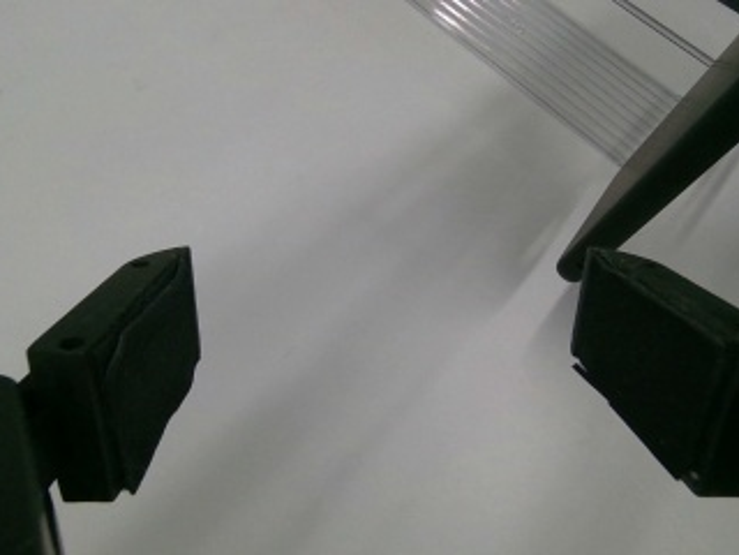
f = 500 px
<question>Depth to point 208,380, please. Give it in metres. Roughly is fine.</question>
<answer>0.20 m</answer>
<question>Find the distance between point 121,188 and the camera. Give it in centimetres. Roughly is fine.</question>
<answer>23 cm</answer>
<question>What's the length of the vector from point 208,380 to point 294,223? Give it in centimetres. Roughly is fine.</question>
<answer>8 cm</answer>
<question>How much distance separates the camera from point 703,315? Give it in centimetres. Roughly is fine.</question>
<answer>8 cm</answer>
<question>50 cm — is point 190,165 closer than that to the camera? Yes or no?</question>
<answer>yes</answer>
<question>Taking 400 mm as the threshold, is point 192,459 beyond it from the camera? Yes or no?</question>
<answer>no</answer>
